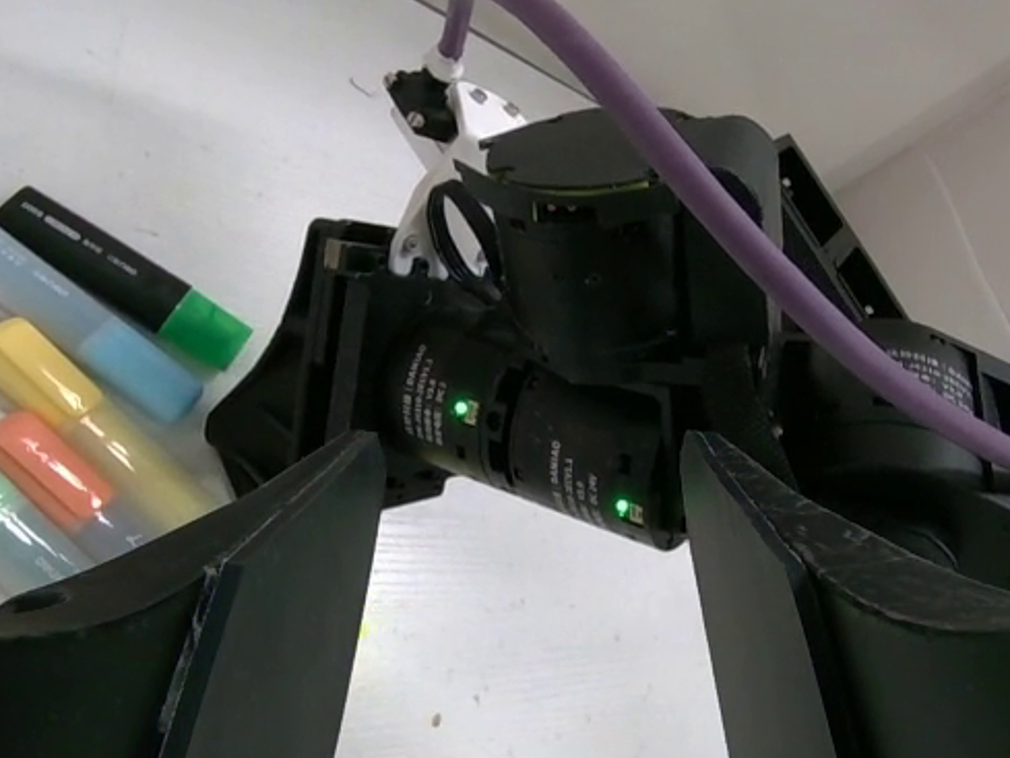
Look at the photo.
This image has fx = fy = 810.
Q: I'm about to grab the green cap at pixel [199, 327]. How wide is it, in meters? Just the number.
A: 0.030
